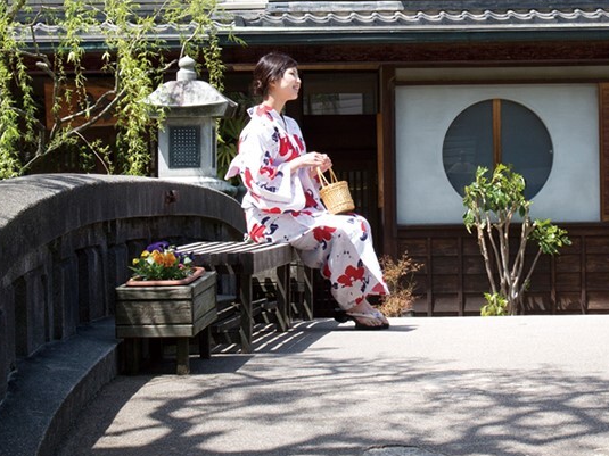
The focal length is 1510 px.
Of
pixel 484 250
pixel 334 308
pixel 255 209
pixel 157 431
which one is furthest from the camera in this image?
pixel 484 250

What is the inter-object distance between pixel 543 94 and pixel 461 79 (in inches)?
36.3

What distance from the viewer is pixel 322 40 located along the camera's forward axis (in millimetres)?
14729

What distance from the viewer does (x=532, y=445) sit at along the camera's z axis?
5.85 m

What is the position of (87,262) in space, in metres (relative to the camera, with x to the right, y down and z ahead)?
(-1.10, 0.17, 7.84)

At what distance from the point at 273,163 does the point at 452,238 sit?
718cm

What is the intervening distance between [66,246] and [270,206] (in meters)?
2.28

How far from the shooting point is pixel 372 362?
308 inches

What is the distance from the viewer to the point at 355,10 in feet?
51.3

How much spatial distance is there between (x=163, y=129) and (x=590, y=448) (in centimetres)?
643

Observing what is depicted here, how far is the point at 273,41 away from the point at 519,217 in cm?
341

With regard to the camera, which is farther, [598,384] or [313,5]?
[313,5]

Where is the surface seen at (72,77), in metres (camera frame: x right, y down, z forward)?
(-2.37, -1.55, 15.75)

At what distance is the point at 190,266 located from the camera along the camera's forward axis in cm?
741

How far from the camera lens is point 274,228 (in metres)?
9.58

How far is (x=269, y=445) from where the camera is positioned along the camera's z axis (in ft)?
19.8

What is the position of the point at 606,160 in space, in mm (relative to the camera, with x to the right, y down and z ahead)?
(3267, -720, 16217)

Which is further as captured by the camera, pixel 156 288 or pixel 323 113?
pixel 323 113

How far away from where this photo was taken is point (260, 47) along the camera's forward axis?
601 inches

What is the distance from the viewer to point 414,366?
7.60 metres

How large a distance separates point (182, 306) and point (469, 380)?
54.4 inches

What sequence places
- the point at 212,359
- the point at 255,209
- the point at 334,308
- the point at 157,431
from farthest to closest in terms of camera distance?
the point at 334,308 > the point at 255,209 > the point at 212,359 > the point at 157,431
